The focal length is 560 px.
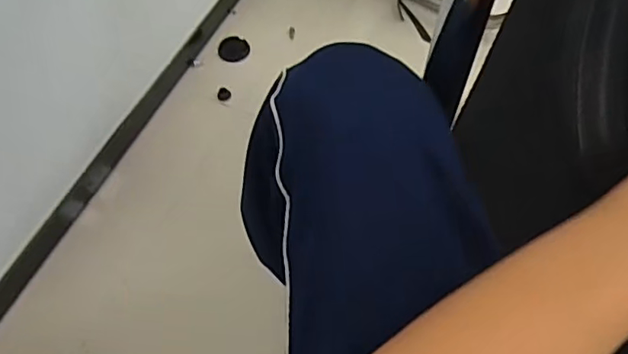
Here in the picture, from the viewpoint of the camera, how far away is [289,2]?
107.5 centimetres

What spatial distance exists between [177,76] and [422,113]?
0.732 meters

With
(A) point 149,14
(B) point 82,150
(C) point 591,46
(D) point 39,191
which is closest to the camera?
(C) point 591,46

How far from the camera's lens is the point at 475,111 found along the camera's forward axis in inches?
16.38

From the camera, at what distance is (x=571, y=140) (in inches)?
11.59

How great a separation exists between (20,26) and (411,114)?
2.022ft

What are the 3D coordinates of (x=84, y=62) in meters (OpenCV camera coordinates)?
(-0.338, -0.169, 0.827)

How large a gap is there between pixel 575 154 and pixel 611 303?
0.090m

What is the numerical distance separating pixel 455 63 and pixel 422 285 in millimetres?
140

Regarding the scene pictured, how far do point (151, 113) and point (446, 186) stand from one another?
0.676 m

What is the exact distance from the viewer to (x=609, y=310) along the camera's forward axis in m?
0.233

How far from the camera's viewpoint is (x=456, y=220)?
292 mm

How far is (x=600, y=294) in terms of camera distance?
232 millimetres

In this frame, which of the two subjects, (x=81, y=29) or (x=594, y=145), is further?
(x=81, y=29)

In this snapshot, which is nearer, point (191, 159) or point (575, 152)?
point (575, 152)

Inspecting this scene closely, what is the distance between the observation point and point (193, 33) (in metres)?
0.996

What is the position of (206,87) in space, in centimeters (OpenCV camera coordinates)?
(-17.8, -14.9, 93.5)

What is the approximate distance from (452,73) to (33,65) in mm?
608

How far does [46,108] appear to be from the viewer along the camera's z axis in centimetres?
76.8

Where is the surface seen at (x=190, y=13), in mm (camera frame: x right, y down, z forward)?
(-215, -286, 982)

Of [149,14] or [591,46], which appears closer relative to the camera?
[591,46]

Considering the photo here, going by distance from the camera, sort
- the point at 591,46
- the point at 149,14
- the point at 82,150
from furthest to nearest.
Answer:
the point at 149,14
the point at 82,150
the point at 591,46

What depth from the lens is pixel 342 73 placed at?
0.304m
